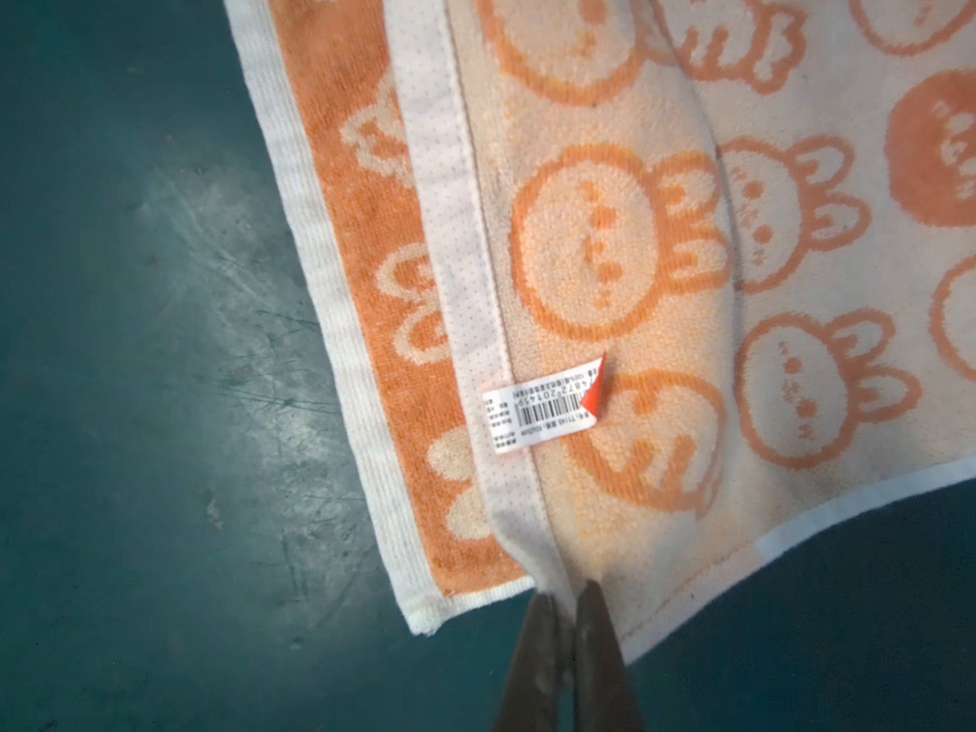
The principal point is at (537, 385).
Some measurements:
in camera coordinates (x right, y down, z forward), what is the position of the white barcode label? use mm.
0, 10, 120
